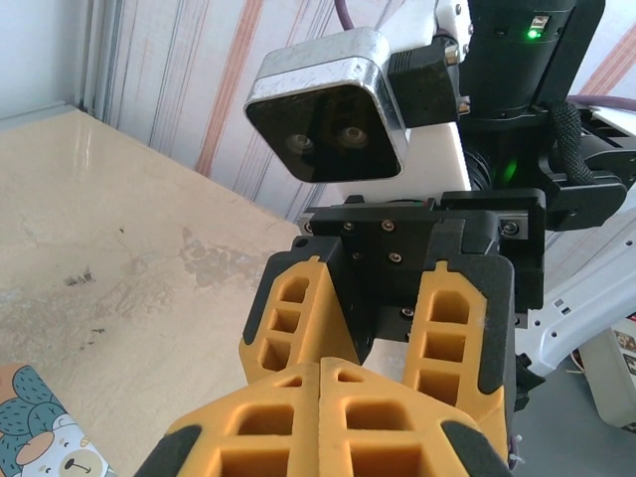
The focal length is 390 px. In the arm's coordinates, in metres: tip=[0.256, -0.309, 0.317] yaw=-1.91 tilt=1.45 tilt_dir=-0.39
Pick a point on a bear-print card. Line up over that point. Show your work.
Bear-print card: pixel (30, 417)
Going straight down, the gripper lands: below the image
Error right in the image ≈ -0.113 m
Error up in the image ≈ 0.084 m
Image right, in the arm's axes = (cos(yaw), sin(yaw)) = (cos(-1.91), sin(-1.91)) = (-0.333, -0.943)
Image up, in the arm's axes = (-sin(yaw), cos(yaw)) = (0.943, -0.333)
Move = error right * image right + error up * image up = -0.113 * (-0.333, -0.943) + 0.084 * (0.943, -0.333) = (0.117, 0.079) m
New position = tip + move = (0.256, -0.309) + (0.117, 0.079) = (0.373, -0.230) m
Distance to move = sqrt(0.117^2 + 0.079^2) = 0.141 m
Lined up to begin with (within 0.02 m)? 0.141 >= 0.02, so no
